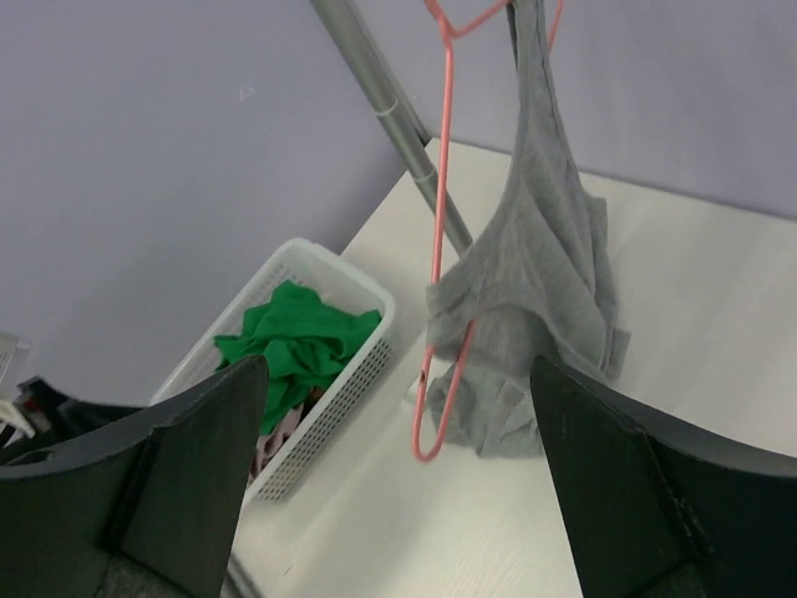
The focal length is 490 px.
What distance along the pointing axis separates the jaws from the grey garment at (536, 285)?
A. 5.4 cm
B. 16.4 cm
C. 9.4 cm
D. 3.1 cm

B.

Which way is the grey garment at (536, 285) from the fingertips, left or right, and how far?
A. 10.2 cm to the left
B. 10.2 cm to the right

B.

